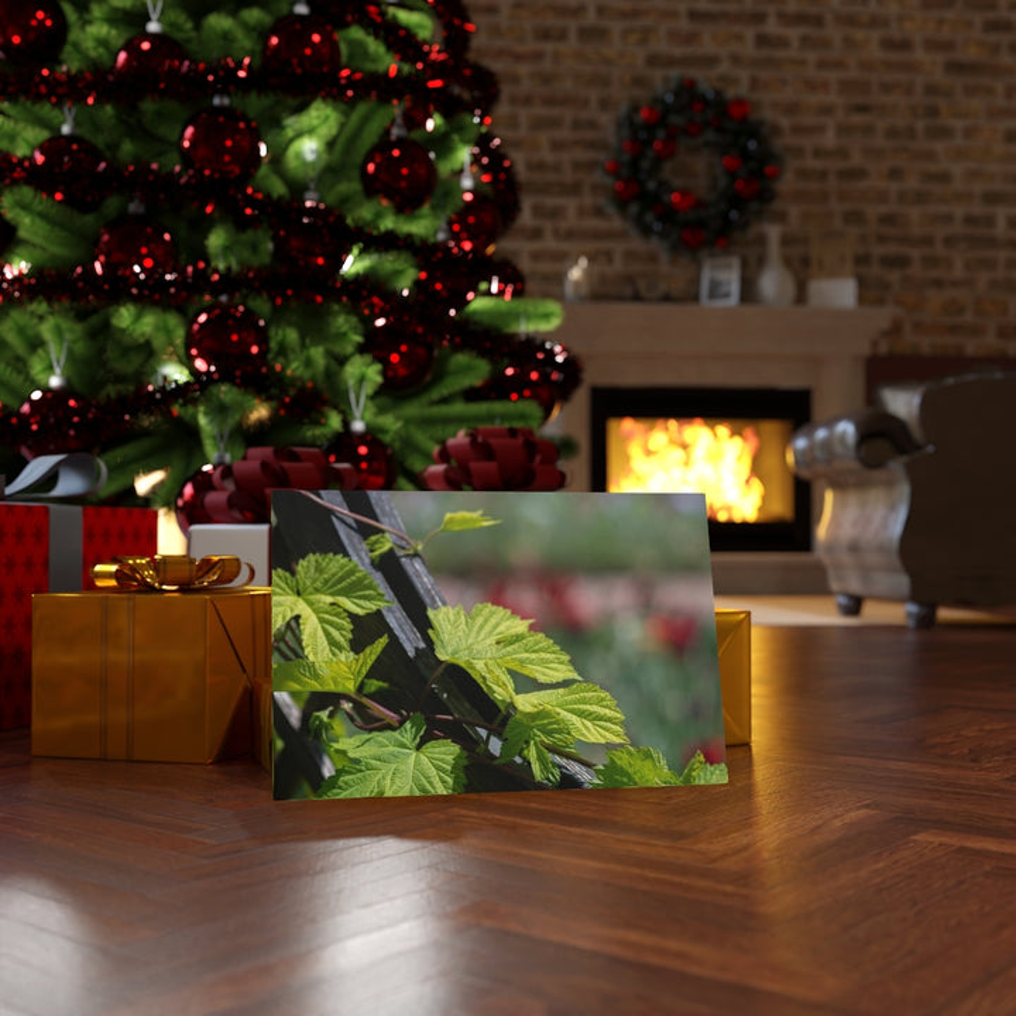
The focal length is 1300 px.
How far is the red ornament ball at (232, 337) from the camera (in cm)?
240.8
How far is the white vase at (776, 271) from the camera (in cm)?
601.2
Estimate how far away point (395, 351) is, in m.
2.615
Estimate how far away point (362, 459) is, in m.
2.568
